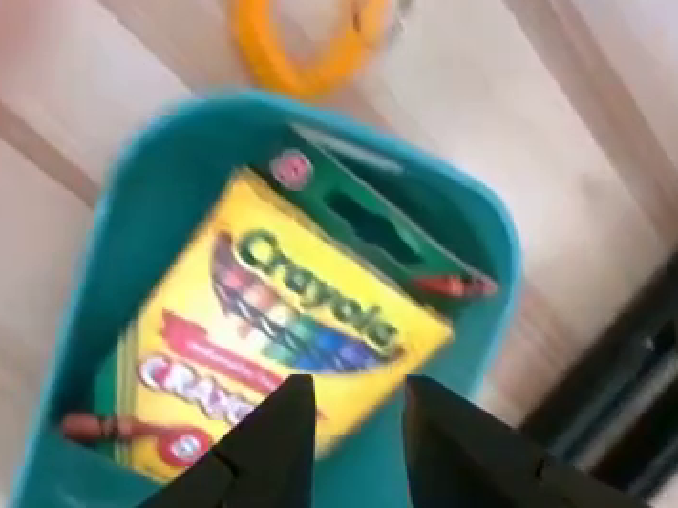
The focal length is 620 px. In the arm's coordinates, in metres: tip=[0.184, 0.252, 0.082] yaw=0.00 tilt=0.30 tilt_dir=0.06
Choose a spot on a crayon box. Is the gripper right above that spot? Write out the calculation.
Crayon box: pixel (264, 337)
Where the gripper would land: (280, 296)
Error right in the picture ~ -0.003 m
Error up in the picture ~ -0.013 m
Picture right, in the arm's axes = (cos(yaw), sin(yaw)) = (cos(0.00), sin(0.00)) = (1.000, 0.000)
Picture up, in the arm's axes = (-sin(yaw), cos(yaw)) = (0.000, 1.000)
Move = error right * picture right + error up * picture up = -0.003 * (1.000, 0.000) + (-0.013) * (0.000, 1.000) = (-0.003, -0.013) m
Goal = tip + move = (0.184, 0.252) + (-0.003, -0.013) = (0.181, 0.239) m
Length of the move = sqrt((-0.003)**2 + (-0.013)**2) = 0.013 m
Lined up (within 0.02 m)? 0.013 < 0.02, so yes
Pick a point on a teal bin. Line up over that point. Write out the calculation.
Teal bin: pixel (119, 216)
Where the gripper would land: (280, 296)
Error right in the picture ~ -0.037 m
Error up in the picture ~ 0.016 m
Picture right, in the arm's axes = (cos(yaw), sin(yaw)) = (cos(0.00), sin(0.00)) = (1.000, 0.000)
Picture up, in the arm's axes = (-sin(yaw), cos(yaw)) = (0.000, 1.000)
Move = error right * picture right + error up * picture up = -0.037 * (1.000, 0.000) + 0.016 * (0.000, 1.000) = (-0.037, 0.016) m
Goal = tip + move = (0.184, 0.252) + (-0.037, 0.016) = (0.147, 0.268) m
Length of the move = sqrt((-0.037)**2 + 0.016**2) = 0.040 m
Already lined up (within 0.02 m)? 0.040 >= 0.02, so no
